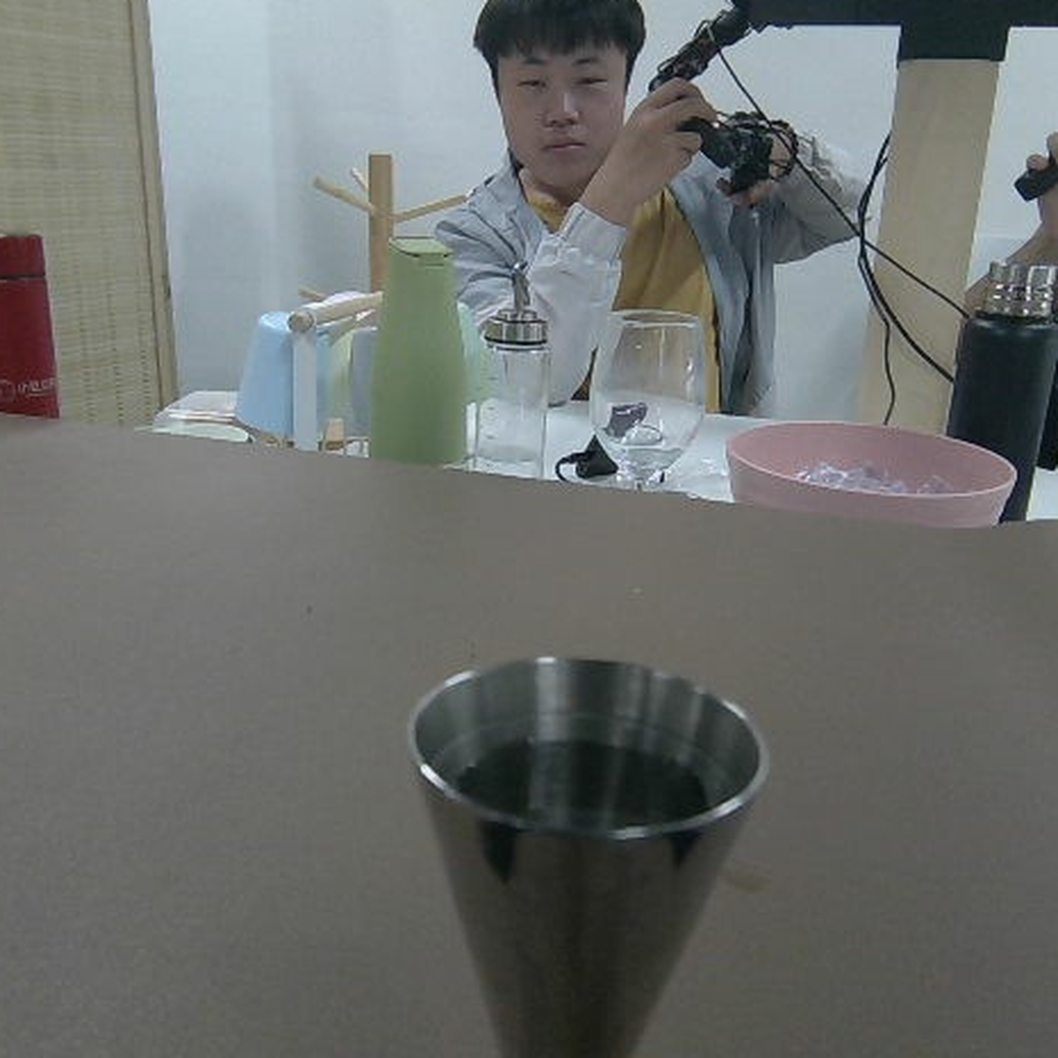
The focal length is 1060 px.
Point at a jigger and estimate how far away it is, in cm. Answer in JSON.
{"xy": [590, 786], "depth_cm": 15.9}
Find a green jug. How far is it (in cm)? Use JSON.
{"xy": [417, 381], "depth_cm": 71.6}
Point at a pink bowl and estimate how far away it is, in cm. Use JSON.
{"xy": [979, 506], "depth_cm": 67.1}
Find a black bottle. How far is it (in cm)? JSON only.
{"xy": [1009, 342], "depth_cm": 80.3}
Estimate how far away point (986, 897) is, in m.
0.290
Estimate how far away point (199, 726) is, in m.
0.361
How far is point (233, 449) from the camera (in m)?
0.695
